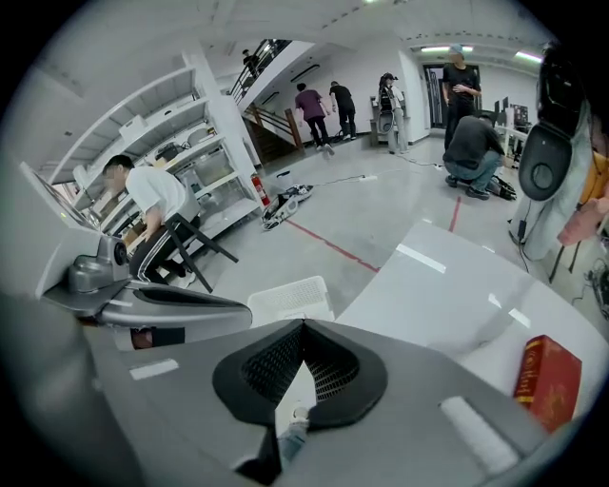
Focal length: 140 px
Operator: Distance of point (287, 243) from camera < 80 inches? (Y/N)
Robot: Y
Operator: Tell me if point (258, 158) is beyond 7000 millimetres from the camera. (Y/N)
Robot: N
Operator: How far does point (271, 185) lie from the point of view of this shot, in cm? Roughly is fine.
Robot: Depth: 206 centimetres.
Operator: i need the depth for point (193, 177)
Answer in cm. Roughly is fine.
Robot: Point (193, 177) sits about 121 centimetres away.
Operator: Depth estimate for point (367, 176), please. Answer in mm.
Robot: It's roughly 1677 millimetres from the lens.
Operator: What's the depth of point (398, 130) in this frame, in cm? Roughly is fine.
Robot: I'd estimate 205 centimetres.
